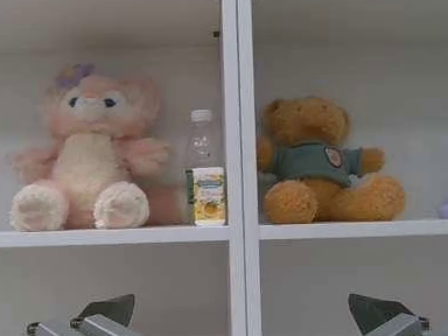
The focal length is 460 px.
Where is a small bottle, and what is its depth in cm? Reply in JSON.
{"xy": [205, 173], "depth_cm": 62.4}
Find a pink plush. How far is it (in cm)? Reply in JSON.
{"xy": [81, 186], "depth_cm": 67.3}
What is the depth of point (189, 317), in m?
0.821
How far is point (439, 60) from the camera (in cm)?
84.8
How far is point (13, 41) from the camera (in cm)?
77.8
